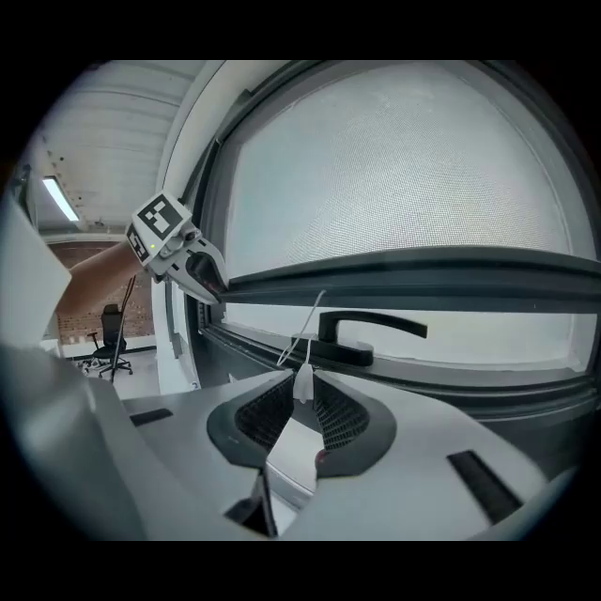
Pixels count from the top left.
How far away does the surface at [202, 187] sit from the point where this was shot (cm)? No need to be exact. 36 cm
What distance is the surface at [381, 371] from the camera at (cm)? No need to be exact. 13 cm
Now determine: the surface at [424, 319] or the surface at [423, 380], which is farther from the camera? the surface at [424, 319]
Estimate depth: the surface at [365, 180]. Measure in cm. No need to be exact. 16 cm
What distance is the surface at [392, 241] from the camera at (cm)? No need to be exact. 16 cm
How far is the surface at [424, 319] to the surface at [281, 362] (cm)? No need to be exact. 19 cm
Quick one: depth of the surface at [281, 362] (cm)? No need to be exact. 19 cm
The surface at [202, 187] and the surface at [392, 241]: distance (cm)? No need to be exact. 61 cm
